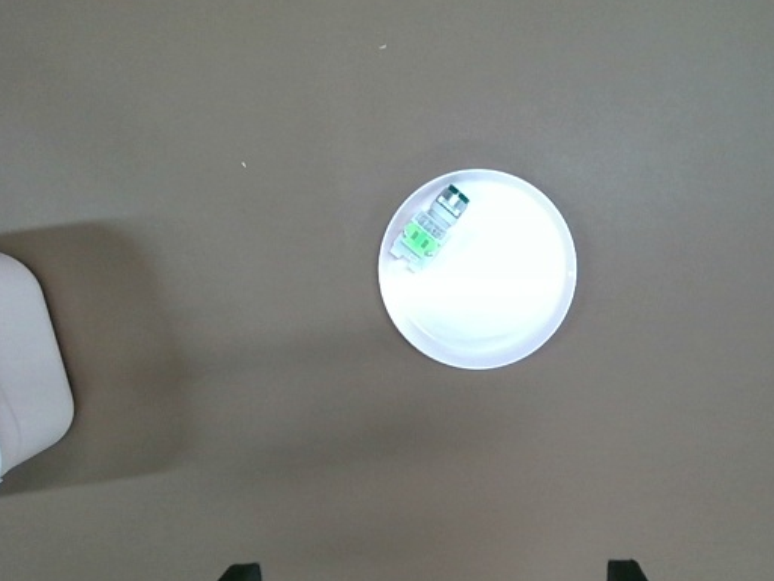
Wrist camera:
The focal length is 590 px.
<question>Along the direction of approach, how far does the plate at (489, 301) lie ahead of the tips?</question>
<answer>It's 16.1 inches.</answer>
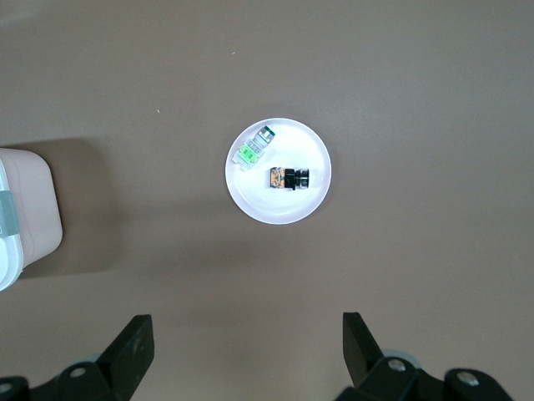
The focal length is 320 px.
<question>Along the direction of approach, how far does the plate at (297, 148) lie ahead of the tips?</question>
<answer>It's 16.6 inches.</answer>
